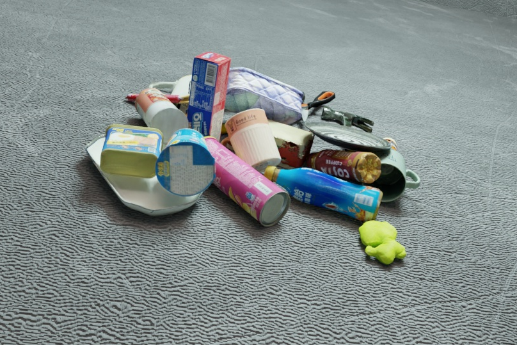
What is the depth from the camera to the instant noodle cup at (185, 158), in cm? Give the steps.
Opposite edges: (185, 128), (185, 196)
Physical span across the line of sight ≈ 11.6 cm
Span in the image = 196 - 128 = 68 px
Focal length ≈ 590 px
Depth = focal length × physical span / span in the image = 590 × 11.6 / 68 = 100.6 cm
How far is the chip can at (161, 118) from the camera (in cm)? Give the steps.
Opposite edges: (141, 90), (179, 129)
Physical span across the line of sight ≈ 10.9 cm
Span in the image = √((179 - 141)² + (129 - 90)²) = 54 px
Depth = focal length × physical span / span in the image = 590 × 10.9 / 54 = 119.1 cm
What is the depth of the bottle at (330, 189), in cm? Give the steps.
Opposite edges: (264, 172), (379, 207)
Physical span across the line of sight ≈ 22.1 cm
Span in the image = √((379 - 264)² + (207 - 172)²) = 120 px
Depth = focal length × physical span / span in the image = 590 × 22.1 / 120 = 108.7 cm
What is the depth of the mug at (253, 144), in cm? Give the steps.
Opposite edges: (242, 111), (263, 171)
Physical span across the line of sight ≈ 12.5 cm
Span in the image = √((263 - 242)² + (171 - 111)²) = 64 px
Depth = focal length × physical span / span in the image = 590 × 12.5 / 64 = 115.2 cm
